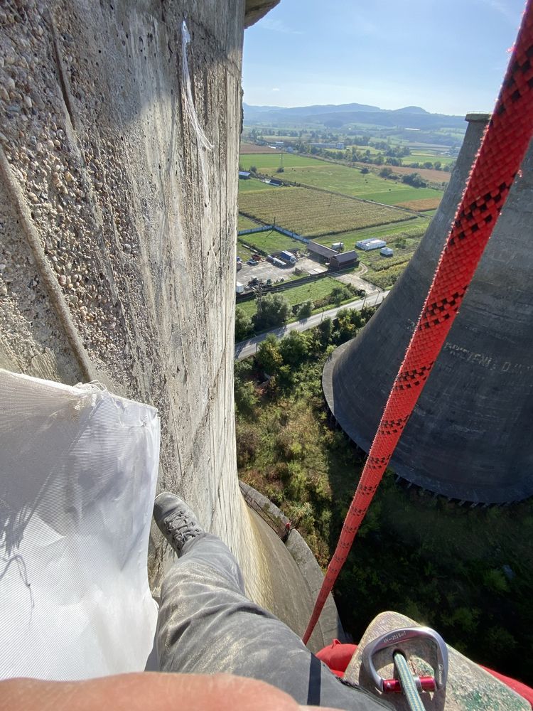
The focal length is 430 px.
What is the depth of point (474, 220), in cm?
133.9
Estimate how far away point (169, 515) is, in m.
1.593
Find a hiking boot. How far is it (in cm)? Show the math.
Location: (175, 520)
Edge pixels: (160, 493), (187, 540)
Size in pixels = √((187 - 160)² + (540 - 493)²) = 54 px
Real size ≈ 20.0 cm
Depth = focal length · real size / size in pixels = 430 · 20.0 / 54 = 159.3 cm
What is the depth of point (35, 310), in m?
1.247
